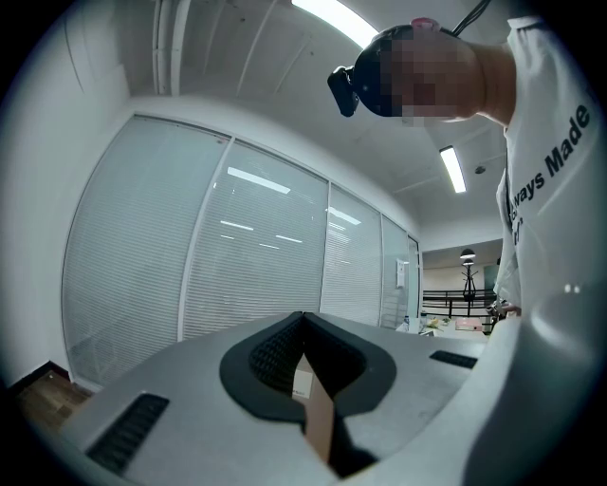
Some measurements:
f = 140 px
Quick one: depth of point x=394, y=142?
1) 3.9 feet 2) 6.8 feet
2

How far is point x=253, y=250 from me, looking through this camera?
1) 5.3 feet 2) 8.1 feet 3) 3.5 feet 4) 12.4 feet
3

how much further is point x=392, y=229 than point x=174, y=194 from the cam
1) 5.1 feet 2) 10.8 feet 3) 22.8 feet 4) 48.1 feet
1

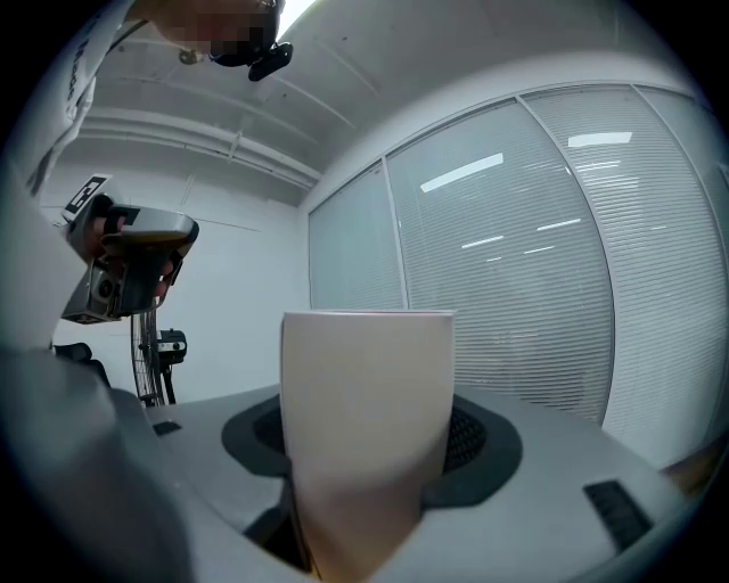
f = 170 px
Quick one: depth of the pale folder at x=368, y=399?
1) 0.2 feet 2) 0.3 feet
1

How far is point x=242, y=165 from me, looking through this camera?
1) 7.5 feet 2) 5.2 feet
2

